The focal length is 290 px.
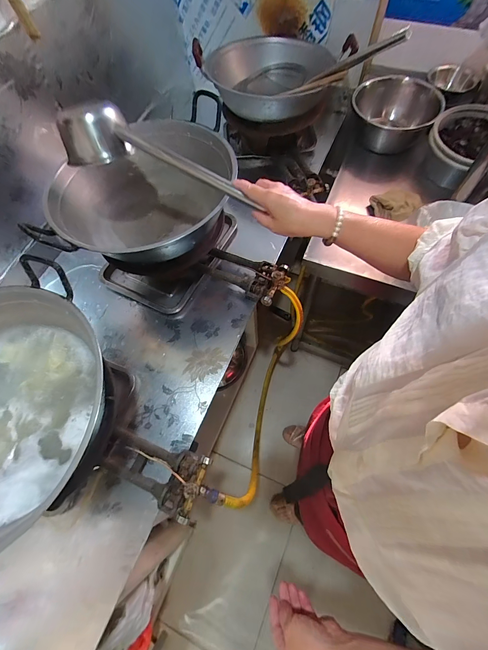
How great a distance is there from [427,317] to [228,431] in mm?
1195

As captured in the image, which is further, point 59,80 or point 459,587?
point 59,80

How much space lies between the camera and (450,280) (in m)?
0.239

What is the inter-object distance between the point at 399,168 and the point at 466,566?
1.016 m

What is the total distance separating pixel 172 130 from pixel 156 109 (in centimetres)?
45.8

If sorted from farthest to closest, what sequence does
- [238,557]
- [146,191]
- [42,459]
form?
[238,557]
[146,191]
[42,459]

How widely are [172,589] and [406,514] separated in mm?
1255

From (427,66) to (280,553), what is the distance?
189.8cm

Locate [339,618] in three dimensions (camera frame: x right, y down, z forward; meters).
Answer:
(0.328, 1.014, 0.990)

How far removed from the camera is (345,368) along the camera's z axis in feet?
4.417

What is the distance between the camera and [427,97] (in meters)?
0.880

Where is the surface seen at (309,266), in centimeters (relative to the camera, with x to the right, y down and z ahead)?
(17.7, -15.7, 76.7)

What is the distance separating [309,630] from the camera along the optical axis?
38.2 centimetres

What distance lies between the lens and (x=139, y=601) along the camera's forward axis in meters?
0.686

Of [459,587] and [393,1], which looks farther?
[393,1]

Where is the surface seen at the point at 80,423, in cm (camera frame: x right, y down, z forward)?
(-26.0, 15.7, 45.4)

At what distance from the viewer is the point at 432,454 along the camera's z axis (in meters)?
0.194

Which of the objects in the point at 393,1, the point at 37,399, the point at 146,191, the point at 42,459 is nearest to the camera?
the point at 42,459

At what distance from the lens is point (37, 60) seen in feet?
2.066

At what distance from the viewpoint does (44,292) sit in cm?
47.2

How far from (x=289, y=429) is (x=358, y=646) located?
0.940m

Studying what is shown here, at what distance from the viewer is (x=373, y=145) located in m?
0.900

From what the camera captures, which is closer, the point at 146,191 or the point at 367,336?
the point at 146,191
